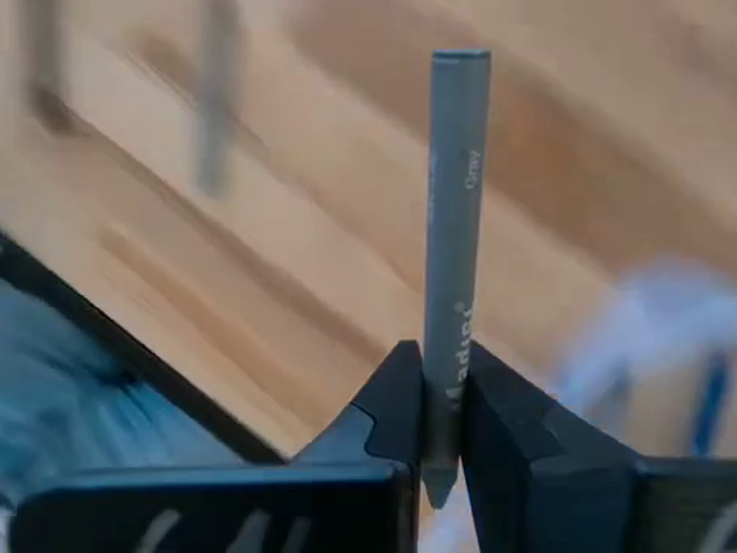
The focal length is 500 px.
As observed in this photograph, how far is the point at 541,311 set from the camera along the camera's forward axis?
0.676 feet

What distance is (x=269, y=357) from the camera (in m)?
0.26

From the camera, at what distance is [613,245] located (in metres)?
0.19

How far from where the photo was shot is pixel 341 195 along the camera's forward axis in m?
0.22

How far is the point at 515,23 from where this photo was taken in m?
0.18

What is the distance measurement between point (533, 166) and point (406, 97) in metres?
0.06

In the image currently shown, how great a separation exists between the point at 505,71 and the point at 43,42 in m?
0.22

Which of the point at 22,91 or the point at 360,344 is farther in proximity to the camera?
the point at 22,91

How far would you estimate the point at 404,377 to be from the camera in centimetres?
8.5

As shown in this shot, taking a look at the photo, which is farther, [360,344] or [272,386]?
[272,386]

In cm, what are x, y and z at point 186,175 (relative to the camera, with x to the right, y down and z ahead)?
(-8.7, -4.8, 24.4)

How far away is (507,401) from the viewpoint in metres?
0.07

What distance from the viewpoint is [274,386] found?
265mm

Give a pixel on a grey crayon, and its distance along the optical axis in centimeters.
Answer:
(447, 231), 7.7 centimeters

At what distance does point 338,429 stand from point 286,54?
0.18 meters

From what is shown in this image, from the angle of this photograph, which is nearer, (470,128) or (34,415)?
(470,128)

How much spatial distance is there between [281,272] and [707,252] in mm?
180

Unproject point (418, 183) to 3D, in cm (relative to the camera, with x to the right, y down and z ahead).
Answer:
(2.1, -3.9, 20.7)
